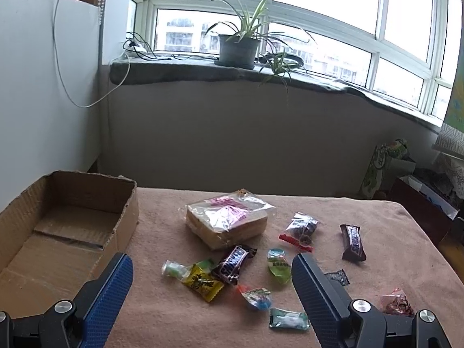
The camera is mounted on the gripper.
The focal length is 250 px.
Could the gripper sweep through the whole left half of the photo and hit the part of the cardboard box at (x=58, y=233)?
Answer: yes
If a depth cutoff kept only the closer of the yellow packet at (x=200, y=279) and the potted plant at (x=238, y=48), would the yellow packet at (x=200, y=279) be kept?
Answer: yes
